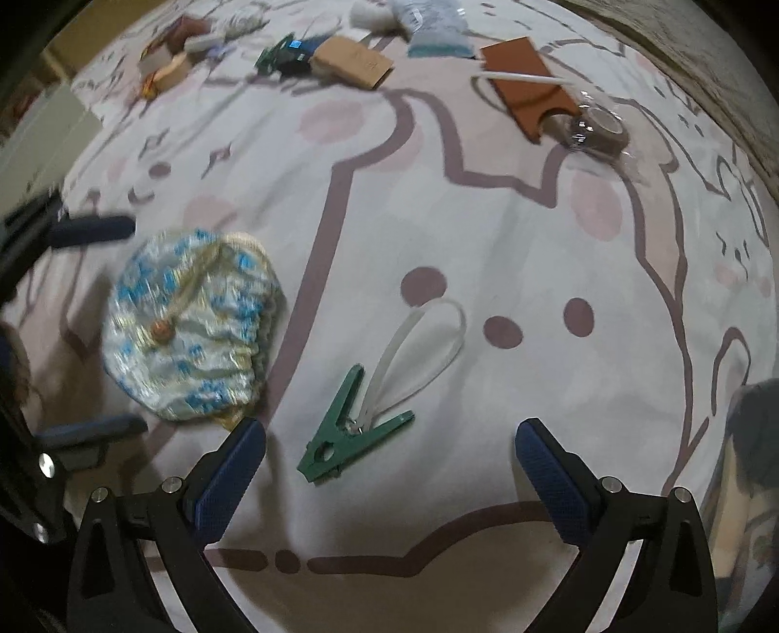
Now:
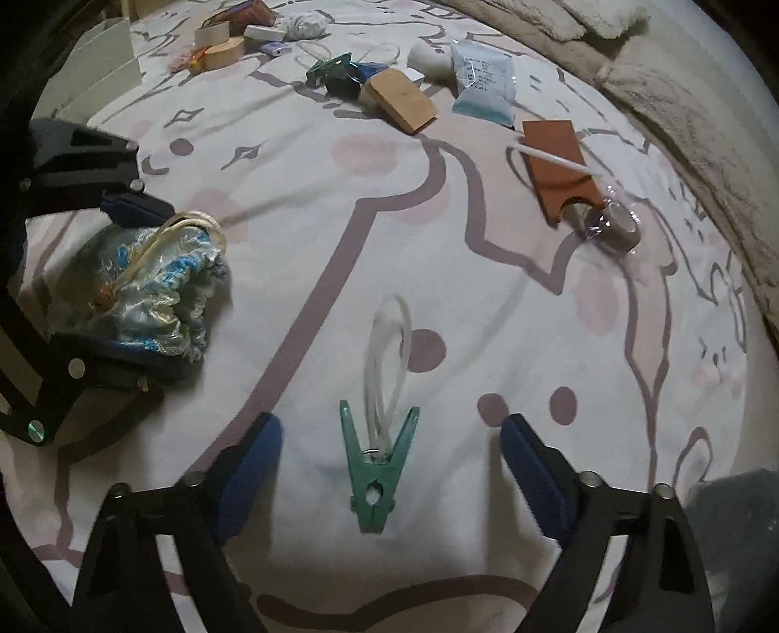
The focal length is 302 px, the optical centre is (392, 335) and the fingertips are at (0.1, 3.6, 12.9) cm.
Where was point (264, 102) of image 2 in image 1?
[224, 104]
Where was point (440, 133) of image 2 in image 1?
[400, 81]
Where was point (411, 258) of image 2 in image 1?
[395, 206]
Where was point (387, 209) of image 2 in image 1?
[362, 165]
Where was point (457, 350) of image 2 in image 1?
[457, 279]
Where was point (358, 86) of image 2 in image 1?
[306, 62]
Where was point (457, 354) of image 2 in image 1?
[457, 283]
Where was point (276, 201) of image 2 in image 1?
[259, 188]
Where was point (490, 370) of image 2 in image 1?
[494, 292]
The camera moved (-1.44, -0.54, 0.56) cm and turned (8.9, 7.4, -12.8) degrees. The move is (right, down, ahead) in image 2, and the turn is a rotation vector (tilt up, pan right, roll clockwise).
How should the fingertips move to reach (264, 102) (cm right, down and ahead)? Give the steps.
Same point in image 1: (224, 104)
Lens distortion: too large to triangulate
Depth by eye ≈ 16.5 cm
Right of the camera ≈ -9.9 cm
Down from the camera ≈ -18.0 cm
Offset = (right, down, depth) − fingertips = (-9.9, -18.0, 16.5) − (0.1, 3.6, 12.9) = (-10.0, -21.6, 3.6) cm
Is that point where the fingertips would close? no
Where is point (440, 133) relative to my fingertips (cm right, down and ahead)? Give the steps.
Same point in image 1: (400, 81)
Lens distortion: too large to triangulate
Depth by eye ≈ 18.9 cm
Right of the camera ≈ 3.7 cm
Down from the camera ≈ -15.3 cm
Offset = (right, down, depth) − fingertips = (3.7, -15.3, 18.9) − (0.1, 3.6, 12.9) = (3.6, -18.9, 6.0) cm
Is that point where the fingertips would close? no
